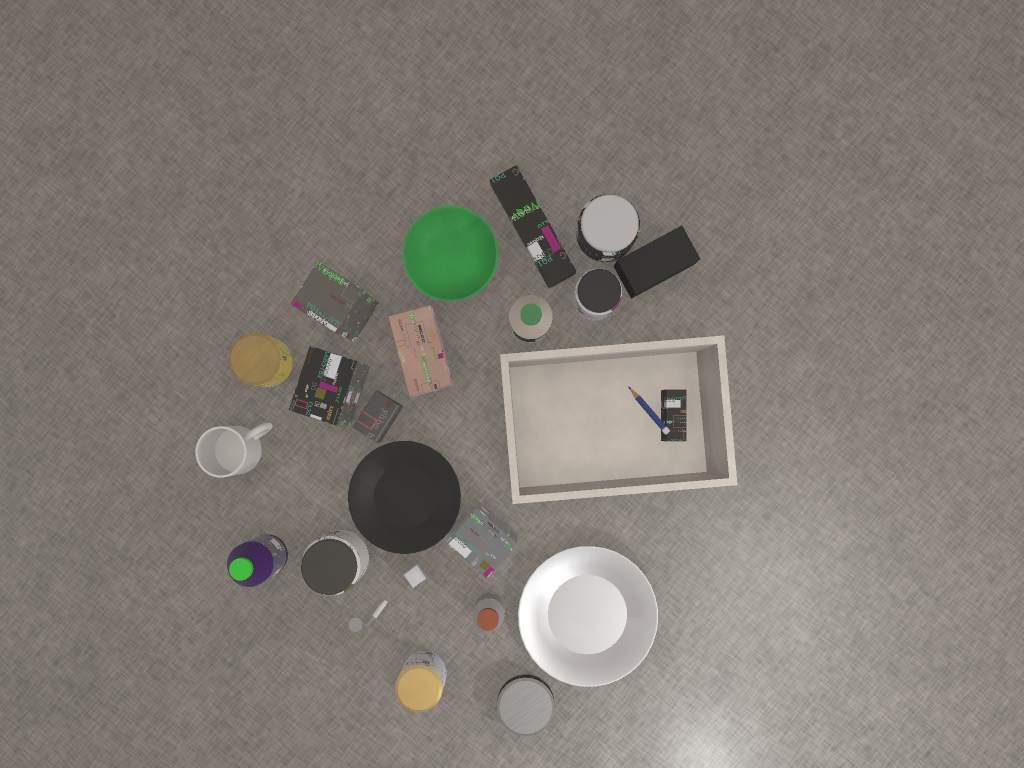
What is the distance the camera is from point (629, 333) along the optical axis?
79.70 inches

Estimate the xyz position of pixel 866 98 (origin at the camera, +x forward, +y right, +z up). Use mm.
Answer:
(2031, 532, 429)

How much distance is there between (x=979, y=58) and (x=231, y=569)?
1.326 metres

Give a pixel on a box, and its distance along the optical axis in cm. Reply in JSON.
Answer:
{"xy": [532, 226], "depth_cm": 198.8}

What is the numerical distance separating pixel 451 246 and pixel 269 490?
455 mm

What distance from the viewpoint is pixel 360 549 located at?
6.379ft

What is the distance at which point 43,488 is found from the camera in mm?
2024

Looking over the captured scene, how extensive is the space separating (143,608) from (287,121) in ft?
2.495

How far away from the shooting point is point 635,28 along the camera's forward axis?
2.036 metres

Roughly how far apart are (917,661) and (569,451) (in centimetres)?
60.3

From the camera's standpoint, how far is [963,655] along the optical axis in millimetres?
2009

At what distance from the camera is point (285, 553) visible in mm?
1999

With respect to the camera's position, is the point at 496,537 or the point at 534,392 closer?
the point at 496,537

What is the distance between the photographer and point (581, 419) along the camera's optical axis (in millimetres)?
2018

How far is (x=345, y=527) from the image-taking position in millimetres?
2020

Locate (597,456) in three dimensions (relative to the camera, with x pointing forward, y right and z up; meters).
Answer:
(2.017, 0.127, -0.108)
